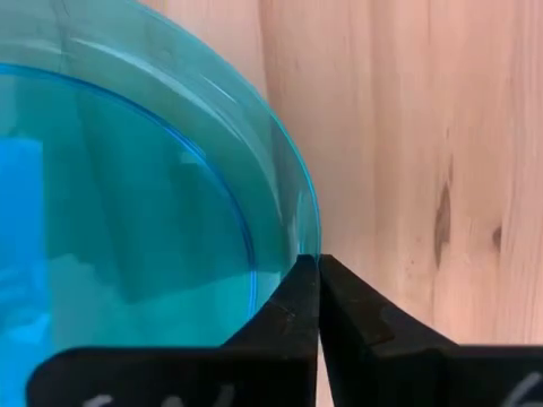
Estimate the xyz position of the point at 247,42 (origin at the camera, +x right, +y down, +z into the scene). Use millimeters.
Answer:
(-7, -45, 103)

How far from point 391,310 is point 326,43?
0.075 meters

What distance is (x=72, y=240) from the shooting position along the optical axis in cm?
11.3

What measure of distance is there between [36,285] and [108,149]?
4.9cm

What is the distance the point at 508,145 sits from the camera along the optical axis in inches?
4.62

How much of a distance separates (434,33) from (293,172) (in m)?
0.058

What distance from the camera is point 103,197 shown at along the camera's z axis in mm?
110

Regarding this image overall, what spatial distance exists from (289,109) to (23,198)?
8.1 centimetres

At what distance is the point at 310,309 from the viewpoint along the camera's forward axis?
0.071m

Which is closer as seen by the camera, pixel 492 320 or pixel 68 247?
pixel 68 247

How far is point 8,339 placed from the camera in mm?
119

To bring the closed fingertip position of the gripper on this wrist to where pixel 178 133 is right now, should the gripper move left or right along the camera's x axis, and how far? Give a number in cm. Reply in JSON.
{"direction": "left", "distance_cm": 4.1}

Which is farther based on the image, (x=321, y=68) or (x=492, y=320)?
(x=492, y=320)

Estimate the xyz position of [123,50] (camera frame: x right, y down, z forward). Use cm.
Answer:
(-4.0, -4.1, 10.1)

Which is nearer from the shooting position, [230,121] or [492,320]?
[230,121]

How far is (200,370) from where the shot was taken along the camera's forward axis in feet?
0.113

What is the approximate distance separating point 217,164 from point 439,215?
7.5 cm

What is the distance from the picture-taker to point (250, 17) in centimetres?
10.1

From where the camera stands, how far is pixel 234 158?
0.110 meters

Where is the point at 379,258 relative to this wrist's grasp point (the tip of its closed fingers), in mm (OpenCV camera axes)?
(23, -1, 16)

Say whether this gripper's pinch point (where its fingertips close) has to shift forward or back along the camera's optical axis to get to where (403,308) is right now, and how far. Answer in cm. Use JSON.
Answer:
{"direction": "forward", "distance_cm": 2.2}

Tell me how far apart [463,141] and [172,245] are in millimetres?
98

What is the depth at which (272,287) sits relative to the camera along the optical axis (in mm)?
121

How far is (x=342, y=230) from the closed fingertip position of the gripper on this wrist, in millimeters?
18

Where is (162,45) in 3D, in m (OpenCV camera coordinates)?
(-0.030, -0.043, 0.101)
